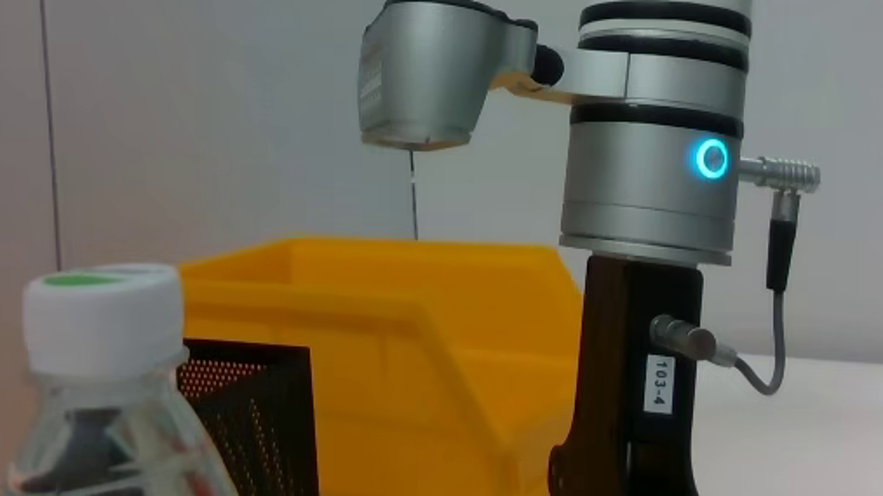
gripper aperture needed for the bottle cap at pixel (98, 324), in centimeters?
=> 3.0 cm
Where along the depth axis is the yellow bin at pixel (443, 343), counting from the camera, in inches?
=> 18.0 in
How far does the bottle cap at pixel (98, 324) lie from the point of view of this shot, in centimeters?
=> 20.7 cm
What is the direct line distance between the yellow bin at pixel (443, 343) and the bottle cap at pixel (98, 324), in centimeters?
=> 26.8 cm
